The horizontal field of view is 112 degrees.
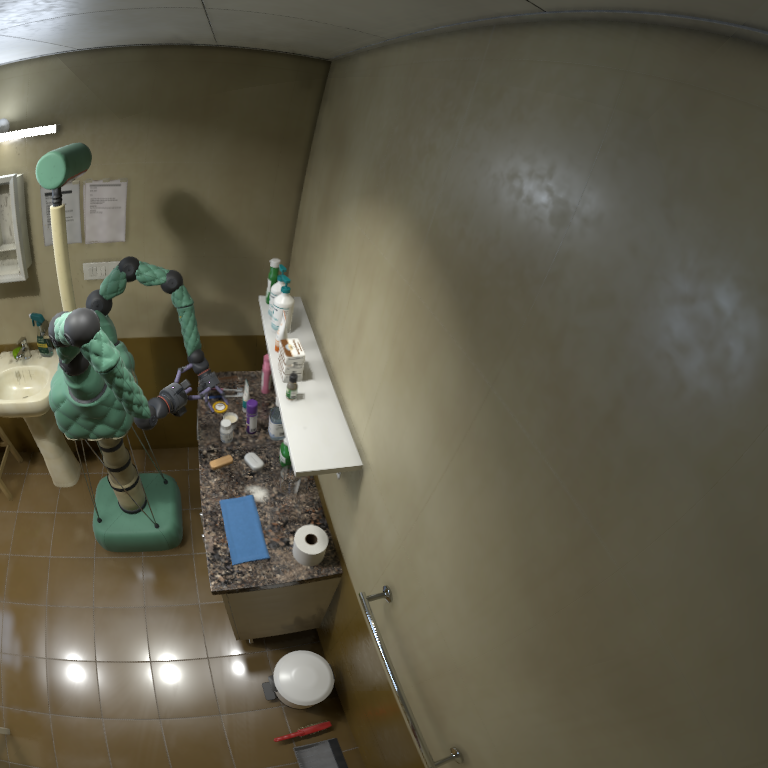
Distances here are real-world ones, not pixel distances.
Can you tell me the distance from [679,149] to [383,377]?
2.357ft

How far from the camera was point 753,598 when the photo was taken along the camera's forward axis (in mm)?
191

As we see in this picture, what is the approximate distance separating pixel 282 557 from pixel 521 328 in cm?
110.7

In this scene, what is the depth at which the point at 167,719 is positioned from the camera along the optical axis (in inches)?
44.50

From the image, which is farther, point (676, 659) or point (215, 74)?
point (215, 74)

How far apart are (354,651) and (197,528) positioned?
1.277m

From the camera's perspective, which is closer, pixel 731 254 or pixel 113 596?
pixel 731 254

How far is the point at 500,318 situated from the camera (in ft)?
1.696

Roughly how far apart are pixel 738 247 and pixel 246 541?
4.609 ft

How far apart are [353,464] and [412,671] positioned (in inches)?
22.07

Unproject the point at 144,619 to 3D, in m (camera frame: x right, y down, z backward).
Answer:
(-1.221, 1.201, -1.479)

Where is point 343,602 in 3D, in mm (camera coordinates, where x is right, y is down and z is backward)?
(-146, 787, -1254)

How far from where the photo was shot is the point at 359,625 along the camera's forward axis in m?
1.111

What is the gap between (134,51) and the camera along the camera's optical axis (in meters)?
0.919

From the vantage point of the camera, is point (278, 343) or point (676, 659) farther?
point (278, 343)

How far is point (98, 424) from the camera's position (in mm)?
1207

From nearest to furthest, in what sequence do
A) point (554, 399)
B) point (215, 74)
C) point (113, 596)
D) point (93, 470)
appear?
1. point (554, 399)
2. point (215, 74)
3. point (113, 596)
4. point (93, 470)

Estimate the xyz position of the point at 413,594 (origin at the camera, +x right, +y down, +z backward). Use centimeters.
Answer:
(6.4, 46.0, -76.9)

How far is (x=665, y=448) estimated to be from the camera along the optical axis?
0.981 feet

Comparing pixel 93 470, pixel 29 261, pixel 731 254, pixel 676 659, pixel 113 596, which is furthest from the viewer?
pixel 93 470

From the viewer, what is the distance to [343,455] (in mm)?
1007

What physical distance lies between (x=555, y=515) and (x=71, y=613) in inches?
90.05

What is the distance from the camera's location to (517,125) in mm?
440
